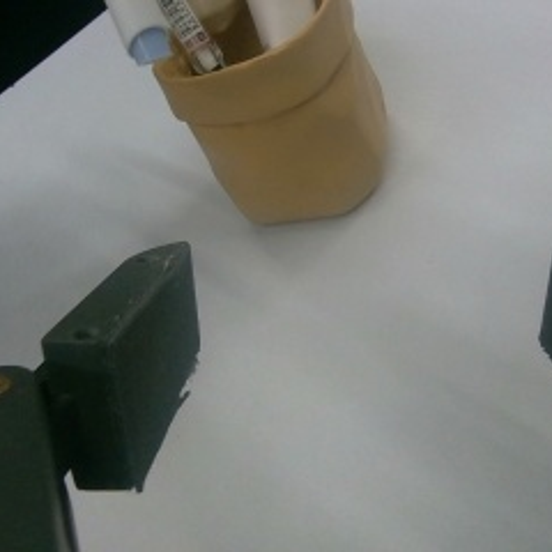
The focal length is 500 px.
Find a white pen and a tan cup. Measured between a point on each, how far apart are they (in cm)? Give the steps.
White pen: at (277, 24), depth ≈ 17.1 cm
Tan cup: at (284, 113), depth ≈ 16.1 cm
Difference across the image ≈ 3.5 cm
Depth difference = 17.1 - 16.1 = 1.0 cm
Distance = sqrt(difference across the image^2 + depth difference^2) = sqrt(3.5^2 + 1.0^2) = 3.6 cm
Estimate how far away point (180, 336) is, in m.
0.092
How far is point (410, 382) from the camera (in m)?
0.157
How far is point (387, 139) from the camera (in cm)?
20.7
